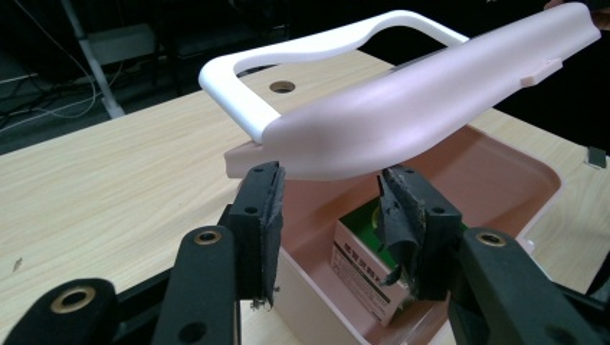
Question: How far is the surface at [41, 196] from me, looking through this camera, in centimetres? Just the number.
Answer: 38.3

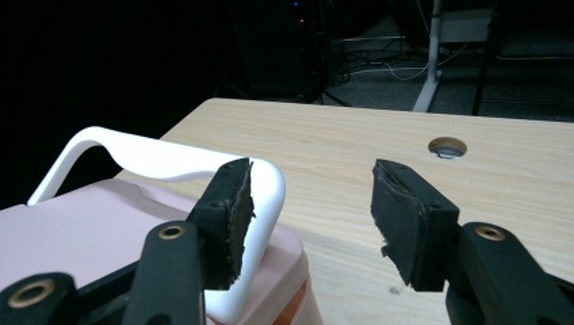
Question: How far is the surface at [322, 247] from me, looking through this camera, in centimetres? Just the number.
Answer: 34.7

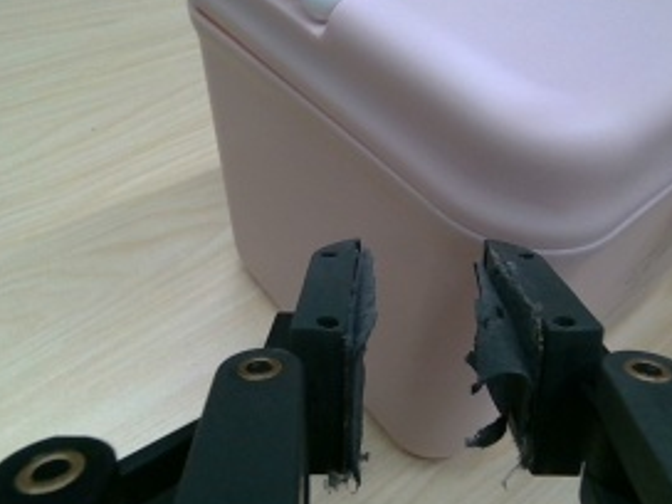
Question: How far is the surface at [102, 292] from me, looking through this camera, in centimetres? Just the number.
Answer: 25.4

